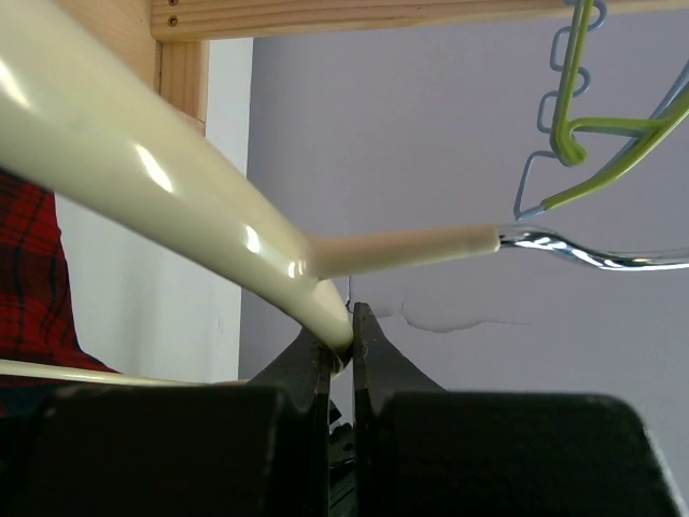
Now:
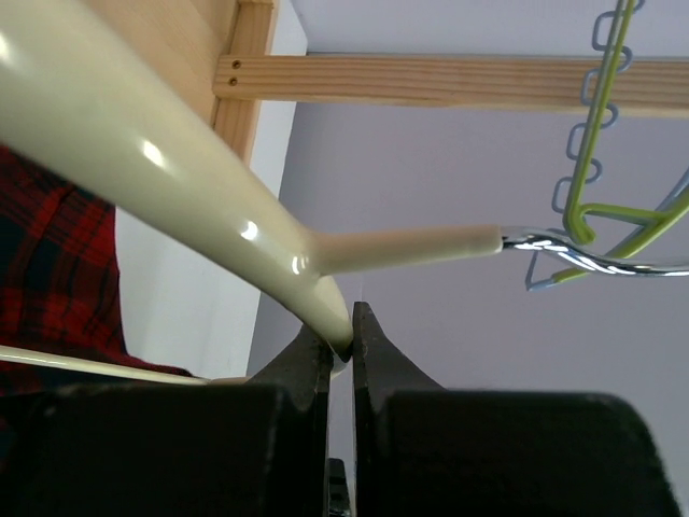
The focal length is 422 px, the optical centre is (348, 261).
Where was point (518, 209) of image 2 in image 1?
[501, 133]
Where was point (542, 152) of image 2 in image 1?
[522, 67]
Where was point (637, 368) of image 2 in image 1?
[630, 283]
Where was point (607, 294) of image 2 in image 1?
[598, 212]
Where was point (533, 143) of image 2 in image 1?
[513, 58]
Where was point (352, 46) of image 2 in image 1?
out of view
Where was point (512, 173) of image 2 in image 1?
[493, 94]
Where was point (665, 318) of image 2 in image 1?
[657, 230]
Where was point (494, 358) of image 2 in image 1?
[487, 289]
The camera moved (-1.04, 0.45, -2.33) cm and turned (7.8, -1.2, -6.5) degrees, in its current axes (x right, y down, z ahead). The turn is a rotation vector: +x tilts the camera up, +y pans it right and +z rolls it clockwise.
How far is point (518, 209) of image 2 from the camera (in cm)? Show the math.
Match in image 1: (501, 133)
Lens distortion: small
Corrected for the turn = (501, 133) rotated by (-7.8, 1.2, 6.5) degrees = (517, 211)
Disparity in y = 211 - 209 = 2 px, too small to triangulate
Estimated depth ~ 69.3 cm
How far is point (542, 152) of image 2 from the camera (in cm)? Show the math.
Match in image 1: (522, 67)
Lens distortion: small
Corrected for the turn = (522, 67) rotated by (-7.8, 1.2, 6.5) degrees = (541, 152)
Disparity in x = 541 - 542 = -1 px, too small to triangulate
Estimated depth ~ 69.9 cm
